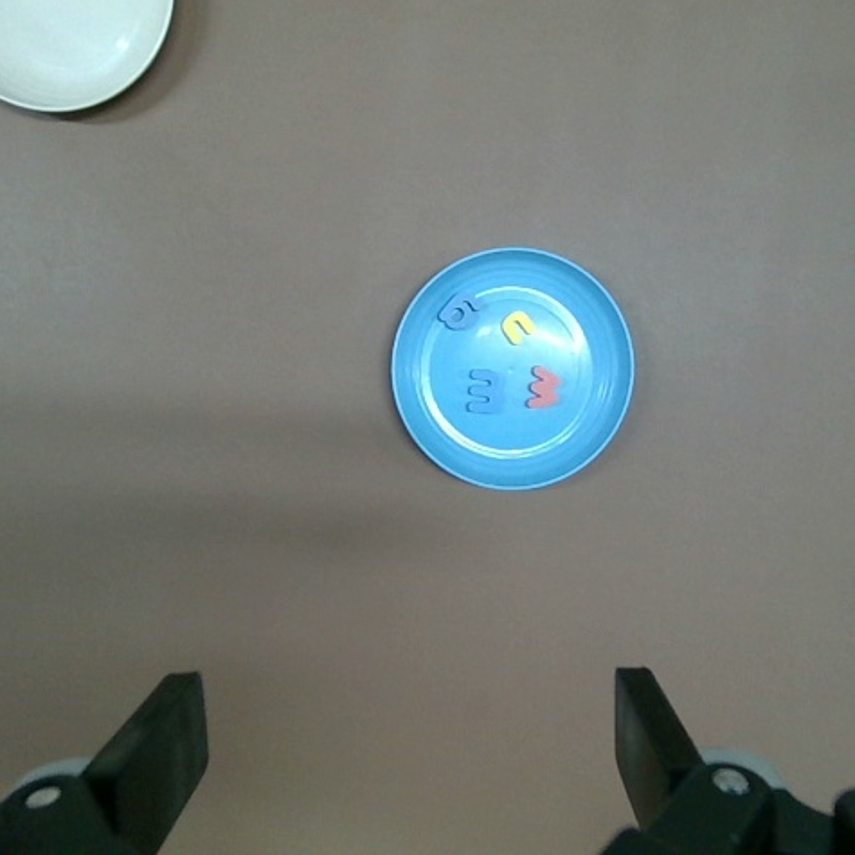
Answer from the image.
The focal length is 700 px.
Along the approach vector, what's the offset from the TCP to the blue plate located at (512, 369)? Answer in centimetres.
Answer:
To be level with the blue plate located at (512, 369), the gripper must still advance 43.1 centimeters.
I'm trying to aim at the blue plate located at (512, 369) — tell me the sideways and up/down shift. Answer in centimetres.
Answer:
In the plane normal to the approach direction, the tool must move to align with the blue plate located at (512, 369) by 6.0 centimeters right and 5.7 centimeters up.
